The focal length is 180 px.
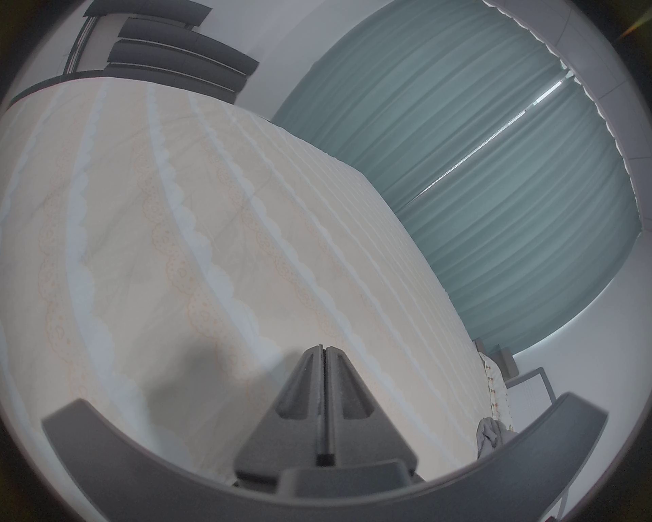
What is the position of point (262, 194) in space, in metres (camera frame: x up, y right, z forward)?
(0.075, -0.071, 0.186)

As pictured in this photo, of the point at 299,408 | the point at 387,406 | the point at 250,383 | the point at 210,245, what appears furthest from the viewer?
the point at 387,406

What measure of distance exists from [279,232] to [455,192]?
4.524ft

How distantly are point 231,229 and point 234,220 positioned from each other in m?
0.01

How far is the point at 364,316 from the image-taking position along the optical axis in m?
0.19

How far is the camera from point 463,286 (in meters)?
1.17

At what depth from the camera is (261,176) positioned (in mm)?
204

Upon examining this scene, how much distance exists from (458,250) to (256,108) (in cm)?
230.8

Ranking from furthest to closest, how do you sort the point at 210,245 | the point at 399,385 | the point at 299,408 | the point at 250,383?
the point at 399,385 → the point at 210,245 → the point at 250,383 → the point at 299,408

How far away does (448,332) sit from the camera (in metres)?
0.48

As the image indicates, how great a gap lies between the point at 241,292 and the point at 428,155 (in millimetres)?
1471

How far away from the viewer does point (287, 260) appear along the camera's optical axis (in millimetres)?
157

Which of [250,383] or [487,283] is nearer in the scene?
[250,383]

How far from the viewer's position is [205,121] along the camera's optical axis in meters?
0.18

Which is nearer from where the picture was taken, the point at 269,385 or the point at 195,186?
the point at 269,385

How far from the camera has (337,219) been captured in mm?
291

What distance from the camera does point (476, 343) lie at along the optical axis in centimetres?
113.7

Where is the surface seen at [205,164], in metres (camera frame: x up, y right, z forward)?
(0.097, -0.122, 0.144)

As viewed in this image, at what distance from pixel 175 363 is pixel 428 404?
295 millimetres

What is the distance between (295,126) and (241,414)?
2.08 meters

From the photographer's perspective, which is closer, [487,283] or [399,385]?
[399,385]

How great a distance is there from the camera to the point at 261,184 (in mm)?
195

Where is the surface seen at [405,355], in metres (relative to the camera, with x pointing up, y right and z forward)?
(-0.129, 0.109, 0.211)
